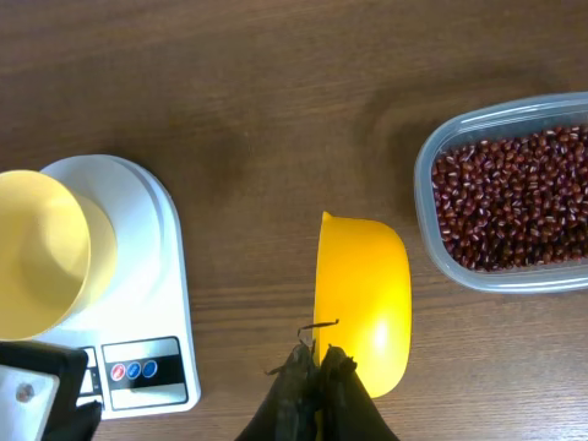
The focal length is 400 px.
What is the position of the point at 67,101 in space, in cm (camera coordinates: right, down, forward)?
(-22.0, -11.7, 40.3)

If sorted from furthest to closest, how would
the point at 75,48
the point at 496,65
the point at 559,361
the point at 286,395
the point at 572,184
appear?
the point at 75,48
the point at 496,65
the point at 559,361
the point at 572,184
the point at 286,395

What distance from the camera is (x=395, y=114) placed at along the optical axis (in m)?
0.336

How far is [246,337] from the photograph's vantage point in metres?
0.339

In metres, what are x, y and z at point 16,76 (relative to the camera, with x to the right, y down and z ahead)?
(-0.279, -0.145, 0.419)

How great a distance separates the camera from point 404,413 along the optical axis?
307 millimetres

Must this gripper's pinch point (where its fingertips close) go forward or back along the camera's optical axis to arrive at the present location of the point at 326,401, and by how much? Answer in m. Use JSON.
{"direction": "back", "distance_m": 0.019}

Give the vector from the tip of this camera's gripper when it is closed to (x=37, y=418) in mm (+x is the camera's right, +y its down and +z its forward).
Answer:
(-134, 64, 111)

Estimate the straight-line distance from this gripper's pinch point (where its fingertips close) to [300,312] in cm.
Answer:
24.2

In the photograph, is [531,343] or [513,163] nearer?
[513,163]

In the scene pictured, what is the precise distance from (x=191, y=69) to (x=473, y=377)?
14.32 inches

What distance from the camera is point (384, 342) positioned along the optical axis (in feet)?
0.370

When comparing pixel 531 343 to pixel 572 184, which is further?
pixel 531 343

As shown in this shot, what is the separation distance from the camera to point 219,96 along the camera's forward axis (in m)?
0.371

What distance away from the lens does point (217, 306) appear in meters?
0.347

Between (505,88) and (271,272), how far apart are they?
251mm

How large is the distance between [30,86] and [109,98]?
0.298 feet

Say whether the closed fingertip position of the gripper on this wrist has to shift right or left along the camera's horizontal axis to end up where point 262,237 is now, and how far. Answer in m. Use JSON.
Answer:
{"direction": "left", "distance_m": 0.033}

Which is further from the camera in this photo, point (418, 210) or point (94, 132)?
point (94, 132)

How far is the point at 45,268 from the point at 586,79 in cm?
47.0

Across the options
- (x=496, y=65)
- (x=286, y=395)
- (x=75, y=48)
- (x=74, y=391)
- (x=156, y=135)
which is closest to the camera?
(x=286, y=395)

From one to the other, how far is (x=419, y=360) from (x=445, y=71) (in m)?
0.242

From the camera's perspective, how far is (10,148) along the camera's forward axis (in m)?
0.409

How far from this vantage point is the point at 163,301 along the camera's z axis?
0.333 m

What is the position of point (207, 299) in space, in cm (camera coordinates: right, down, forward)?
(-7.4, 6.8, 35.0)

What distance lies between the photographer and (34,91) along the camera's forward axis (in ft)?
1.352

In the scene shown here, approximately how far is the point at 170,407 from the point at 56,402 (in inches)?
5.03
